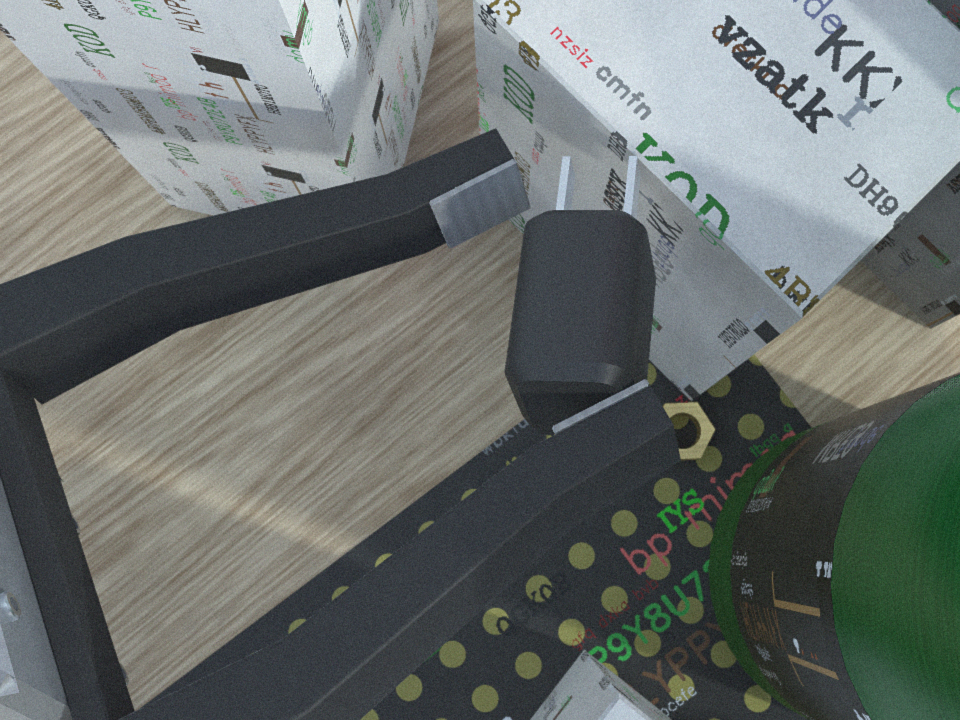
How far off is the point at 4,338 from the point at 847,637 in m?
0.16

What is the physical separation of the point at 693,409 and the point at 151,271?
189 mm

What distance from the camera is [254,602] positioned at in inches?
16.39

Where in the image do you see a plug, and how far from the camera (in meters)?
(580, 306), 0.244 meters

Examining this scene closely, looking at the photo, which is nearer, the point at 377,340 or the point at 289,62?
the point at 289,62

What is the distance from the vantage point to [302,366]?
42.5 cm

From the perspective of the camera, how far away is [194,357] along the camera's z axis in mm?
426

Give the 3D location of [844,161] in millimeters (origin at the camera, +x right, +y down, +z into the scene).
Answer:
(68, -37, 269)

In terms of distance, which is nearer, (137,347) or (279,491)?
(137,347)

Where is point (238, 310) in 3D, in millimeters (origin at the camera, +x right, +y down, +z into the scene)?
(-48, -10, 285)

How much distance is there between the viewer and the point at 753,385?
0.42 meters

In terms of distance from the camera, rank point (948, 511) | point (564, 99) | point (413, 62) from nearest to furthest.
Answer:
point (948, 511) < point (564, 99) < point (413, 62)

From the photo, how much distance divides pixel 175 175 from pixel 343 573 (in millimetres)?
123

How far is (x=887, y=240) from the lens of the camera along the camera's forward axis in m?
0.40

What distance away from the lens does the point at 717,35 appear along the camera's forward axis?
272mm

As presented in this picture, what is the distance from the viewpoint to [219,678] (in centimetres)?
23.1

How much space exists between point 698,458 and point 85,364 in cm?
19.3

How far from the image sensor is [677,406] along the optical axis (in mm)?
413
